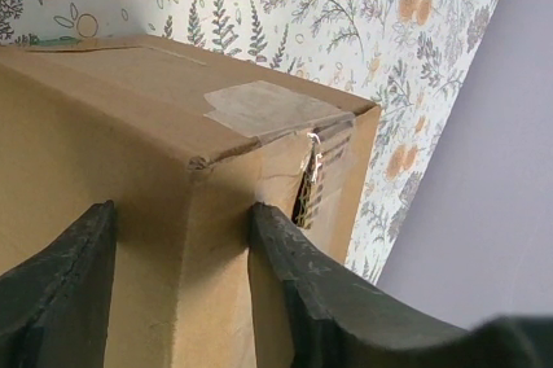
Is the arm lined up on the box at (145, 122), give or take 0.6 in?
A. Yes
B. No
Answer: B
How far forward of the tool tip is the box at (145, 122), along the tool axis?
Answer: 1.2 cm
